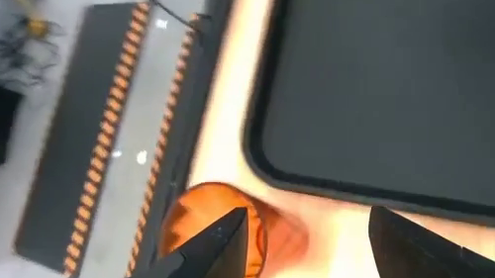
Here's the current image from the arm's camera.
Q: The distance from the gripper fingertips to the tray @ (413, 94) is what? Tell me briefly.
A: About 294 mm from the tray @ (413, 94).
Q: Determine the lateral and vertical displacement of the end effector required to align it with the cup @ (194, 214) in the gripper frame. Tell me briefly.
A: Move 83 mm left and 66 mm down.
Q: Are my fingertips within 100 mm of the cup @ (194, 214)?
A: No
